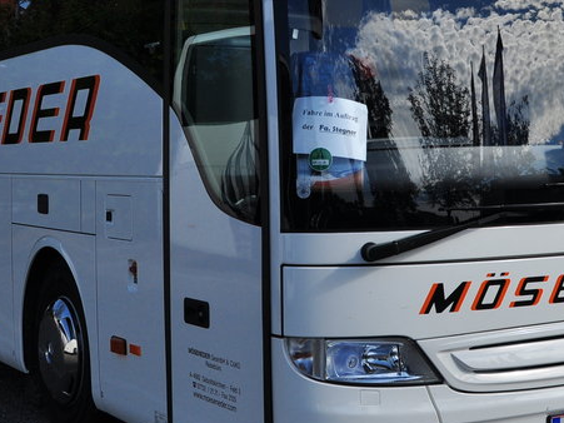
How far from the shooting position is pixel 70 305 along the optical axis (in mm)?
6099

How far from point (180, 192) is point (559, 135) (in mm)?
1577

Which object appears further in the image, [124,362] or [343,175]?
[124,362]

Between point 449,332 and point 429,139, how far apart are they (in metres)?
0.72

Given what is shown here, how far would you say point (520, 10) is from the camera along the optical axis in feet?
14.6

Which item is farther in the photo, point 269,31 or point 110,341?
point 110,341

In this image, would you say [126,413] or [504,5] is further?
[126,413]

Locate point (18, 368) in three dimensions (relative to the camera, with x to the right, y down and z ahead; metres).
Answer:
(-1.55, 0.91, 6.77)

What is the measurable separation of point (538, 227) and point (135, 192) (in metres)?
1.87

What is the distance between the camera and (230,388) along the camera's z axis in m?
4.46

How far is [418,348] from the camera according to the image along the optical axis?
4.20m

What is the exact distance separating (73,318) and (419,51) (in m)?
2.74

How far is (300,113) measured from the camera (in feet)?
13.4

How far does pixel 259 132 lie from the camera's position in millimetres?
4195

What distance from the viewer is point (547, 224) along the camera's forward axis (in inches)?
173

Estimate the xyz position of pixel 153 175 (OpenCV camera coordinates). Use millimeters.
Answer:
(-574, -162, 5054)

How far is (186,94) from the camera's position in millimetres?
4739

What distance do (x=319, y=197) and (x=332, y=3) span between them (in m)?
0.73

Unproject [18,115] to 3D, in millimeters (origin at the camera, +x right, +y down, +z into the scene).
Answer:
(-1581, -576, 6772)

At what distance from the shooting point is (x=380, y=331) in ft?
13.6

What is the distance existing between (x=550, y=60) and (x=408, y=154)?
0.79 m
